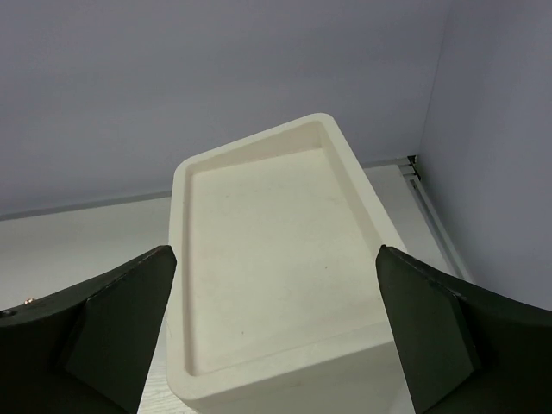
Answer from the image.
Check: the surface at 261,39 nearer than 300 mm to camera?
=> no
Quick sanity check: the surface at 334,398 more than 550 mm out from the camera?
=> no
how far away is the surface at 527,226 from the camera in this shot
(in mm)
=> 438
closest to cam between the surface at 472,374 and the surface at 116,208?
=> surface at 472,374
Depth to the surface at 258,235, please. (in mm)
=> 326
Camera-to-surface at 362,72 range? (in mm)
=> 603
